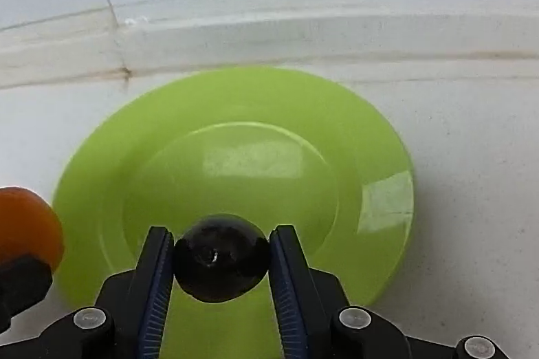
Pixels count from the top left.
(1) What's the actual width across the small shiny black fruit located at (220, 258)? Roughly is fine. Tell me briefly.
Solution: Maybe 3 cm.
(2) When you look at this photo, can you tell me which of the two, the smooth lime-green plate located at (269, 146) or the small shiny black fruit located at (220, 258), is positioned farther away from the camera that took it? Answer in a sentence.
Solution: The smooth lime-green plate is more distant.
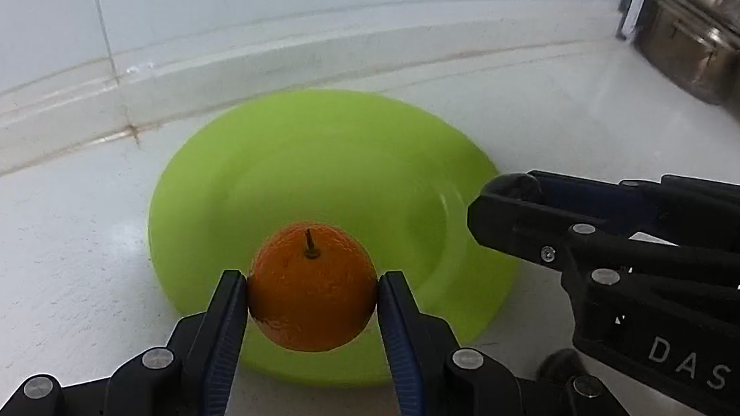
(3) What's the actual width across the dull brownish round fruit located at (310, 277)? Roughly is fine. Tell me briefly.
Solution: Maybe 4 cm.
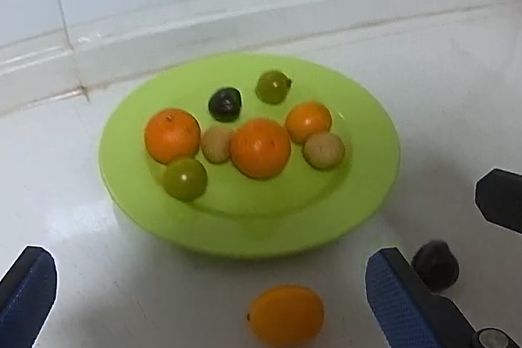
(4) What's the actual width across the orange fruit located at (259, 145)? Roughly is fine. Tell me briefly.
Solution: Maybe 4 cm.
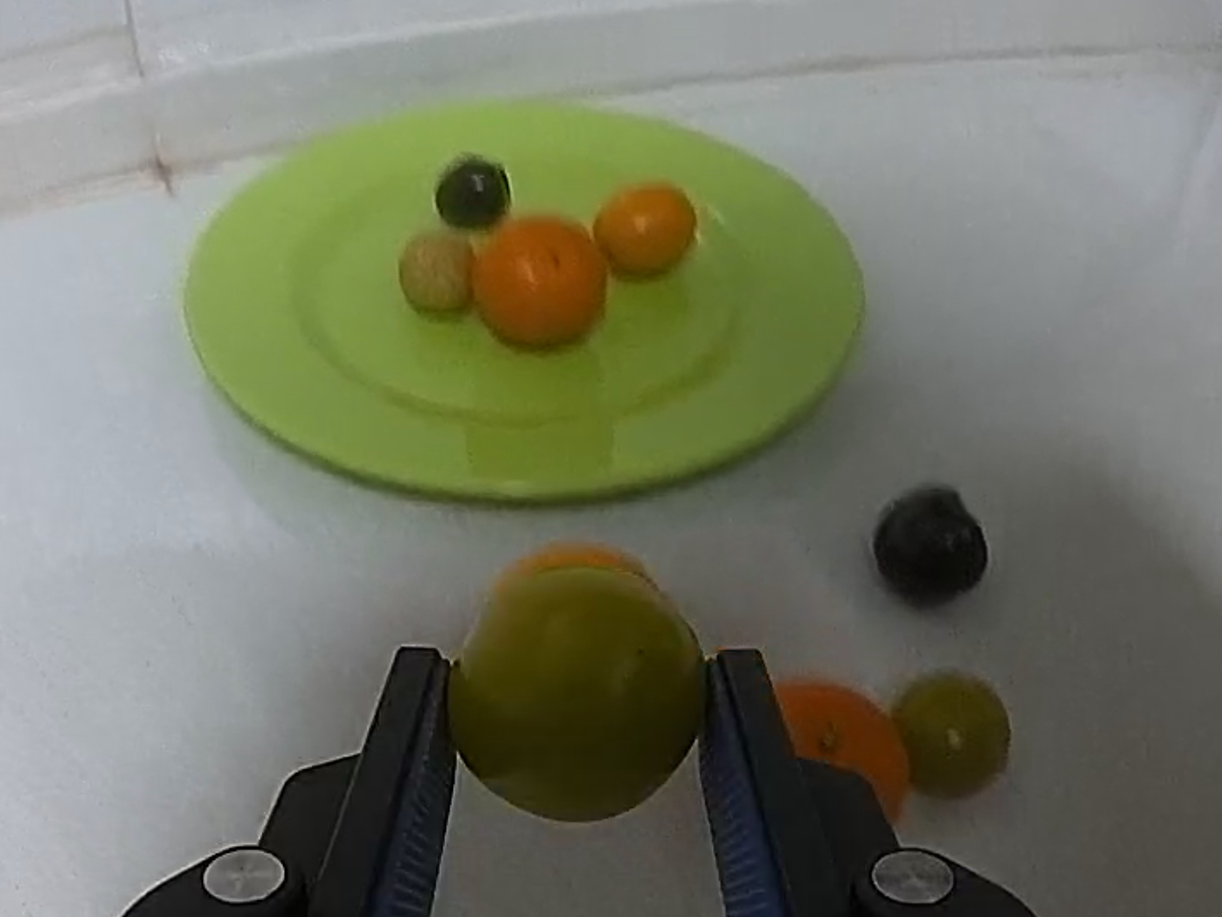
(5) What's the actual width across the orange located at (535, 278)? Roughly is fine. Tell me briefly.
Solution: Maybe 4 cm.
